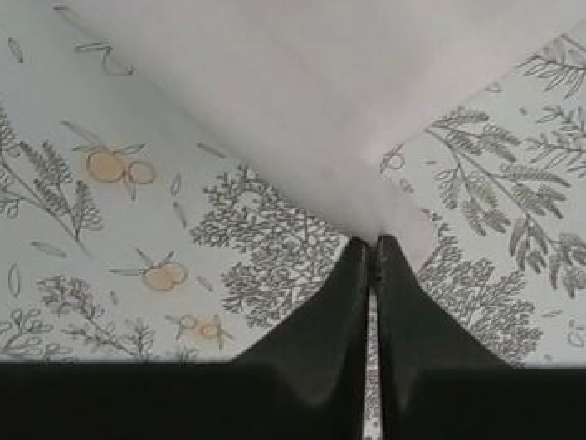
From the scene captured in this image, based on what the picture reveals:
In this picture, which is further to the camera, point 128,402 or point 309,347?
point 309,347

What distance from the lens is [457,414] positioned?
0.106 feet

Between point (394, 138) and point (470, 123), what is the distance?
26mm

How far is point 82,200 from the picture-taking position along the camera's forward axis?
22.0 centimetres

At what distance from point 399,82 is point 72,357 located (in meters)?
0.16

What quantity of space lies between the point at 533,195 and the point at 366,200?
61mm

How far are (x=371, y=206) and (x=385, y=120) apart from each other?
0.107 ft

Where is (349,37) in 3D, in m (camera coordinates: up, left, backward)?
(0.054, -0.017, -0.189)

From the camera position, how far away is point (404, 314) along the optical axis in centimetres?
9.6

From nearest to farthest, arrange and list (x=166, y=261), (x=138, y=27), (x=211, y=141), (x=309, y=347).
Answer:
(x=309, y=347) → (x=138, y=27) → (x=211, y=141) → (x=166, y=261)

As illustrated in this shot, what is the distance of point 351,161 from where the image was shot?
213mm

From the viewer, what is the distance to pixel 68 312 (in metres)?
0.25

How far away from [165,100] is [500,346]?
0.17 m

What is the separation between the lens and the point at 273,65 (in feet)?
0.64

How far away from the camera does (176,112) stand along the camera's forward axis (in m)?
0.20

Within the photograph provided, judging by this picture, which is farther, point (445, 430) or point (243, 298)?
point (243, 298)

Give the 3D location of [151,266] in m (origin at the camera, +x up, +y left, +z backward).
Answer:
(-0.016, 0.048, -0.236)

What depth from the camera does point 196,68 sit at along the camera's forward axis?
0.631ft

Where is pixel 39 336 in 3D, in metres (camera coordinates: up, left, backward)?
(-0.041, 0.091, -0.253)

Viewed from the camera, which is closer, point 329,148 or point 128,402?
point 128,402

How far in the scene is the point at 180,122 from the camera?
0.20m

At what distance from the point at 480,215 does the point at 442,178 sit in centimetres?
2.3

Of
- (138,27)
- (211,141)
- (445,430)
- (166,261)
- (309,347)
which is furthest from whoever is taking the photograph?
(166,261)
